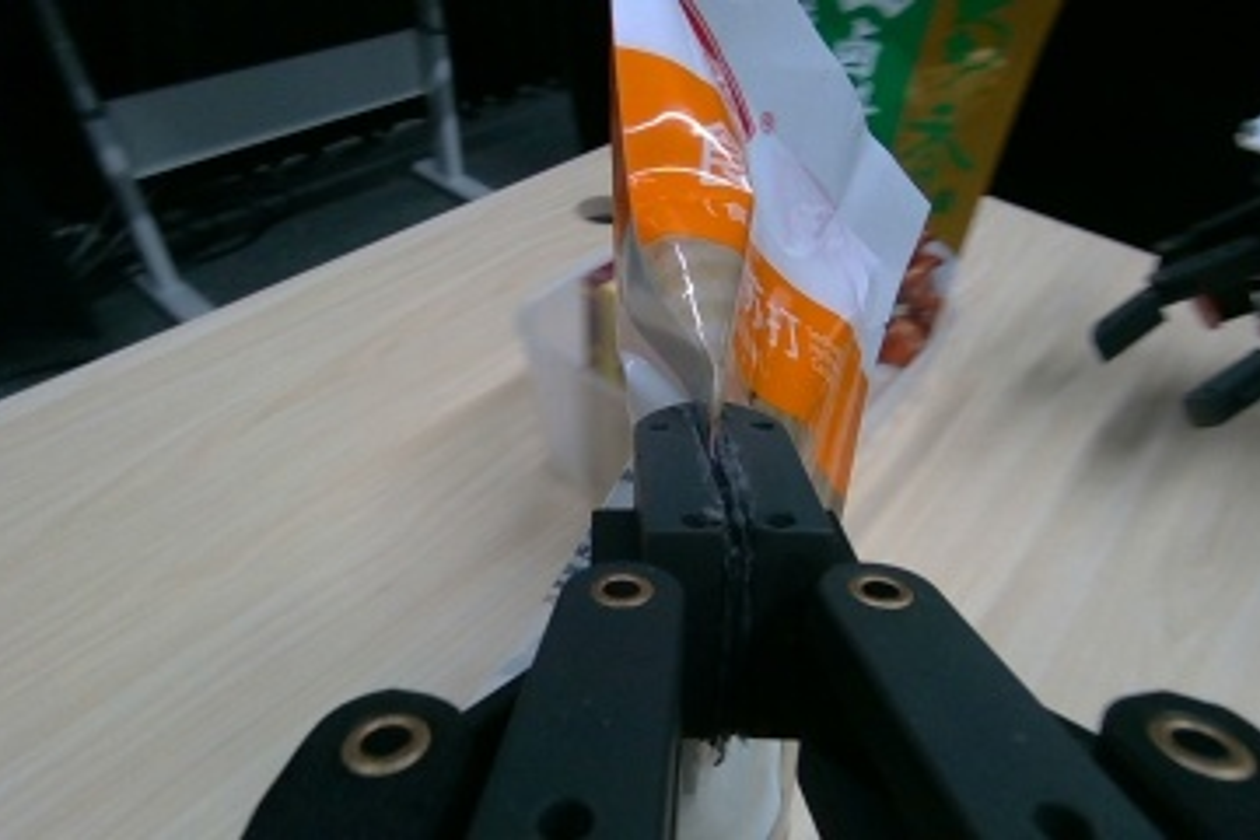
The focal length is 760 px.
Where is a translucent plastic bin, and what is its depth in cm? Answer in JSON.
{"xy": [582, 400], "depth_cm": 32.2}
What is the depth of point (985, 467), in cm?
41.2
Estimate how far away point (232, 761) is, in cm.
28.3
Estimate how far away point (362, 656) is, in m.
0.317
